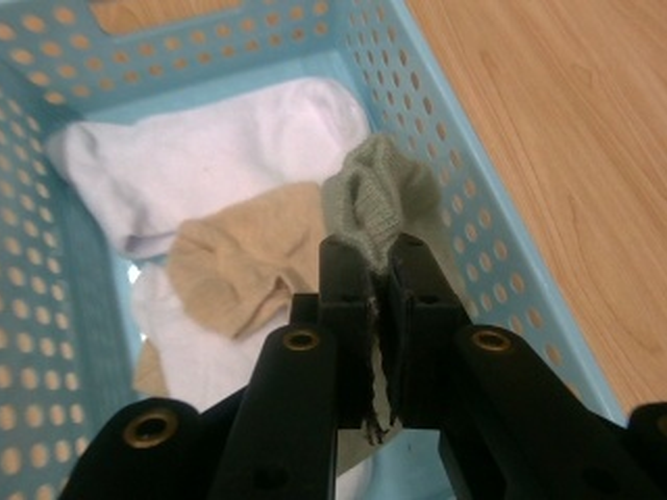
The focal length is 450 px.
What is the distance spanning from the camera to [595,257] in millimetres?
264

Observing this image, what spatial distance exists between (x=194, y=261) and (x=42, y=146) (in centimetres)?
11.8

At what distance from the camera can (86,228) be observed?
253 millimetres

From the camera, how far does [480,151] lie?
0.19 m

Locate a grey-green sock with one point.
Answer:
[378,198]

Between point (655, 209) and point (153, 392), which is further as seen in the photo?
point (655, 209)

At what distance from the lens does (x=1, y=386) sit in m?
0.16

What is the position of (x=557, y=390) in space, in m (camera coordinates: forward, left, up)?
(0.062, -0.031, -0.019)

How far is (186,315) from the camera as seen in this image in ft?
0.72

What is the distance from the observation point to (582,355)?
16.2 centimetres

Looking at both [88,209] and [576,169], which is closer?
[88,209]

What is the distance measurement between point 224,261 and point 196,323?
35mm

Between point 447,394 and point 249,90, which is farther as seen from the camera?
point 249,90

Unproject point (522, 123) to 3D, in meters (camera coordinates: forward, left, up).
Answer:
(0.293, -0.121, 0.081)

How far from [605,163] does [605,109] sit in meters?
0.04

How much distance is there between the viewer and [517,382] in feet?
0.21

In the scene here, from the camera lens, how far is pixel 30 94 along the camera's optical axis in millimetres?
249

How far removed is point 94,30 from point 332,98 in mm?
135
